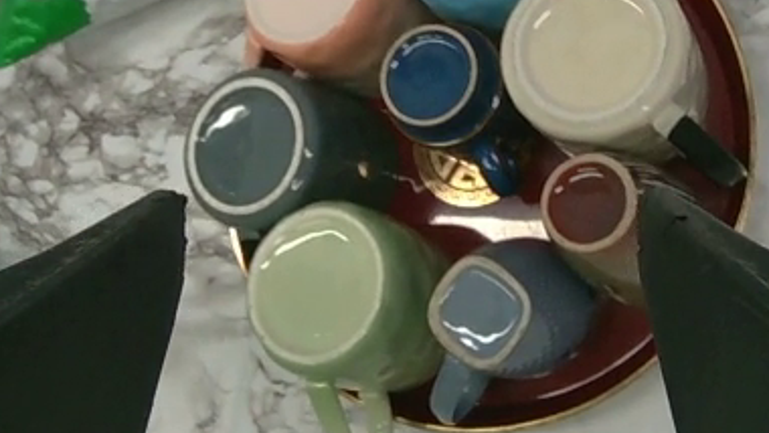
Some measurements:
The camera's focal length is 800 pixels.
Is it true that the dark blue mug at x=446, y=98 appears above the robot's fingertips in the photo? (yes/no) yes
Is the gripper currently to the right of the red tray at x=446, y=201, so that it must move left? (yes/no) no
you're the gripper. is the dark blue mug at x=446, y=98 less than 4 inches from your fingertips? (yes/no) no
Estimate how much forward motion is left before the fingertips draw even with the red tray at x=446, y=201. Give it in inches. 6.5 inches
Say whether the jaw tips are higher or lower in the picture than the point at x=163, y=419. higher
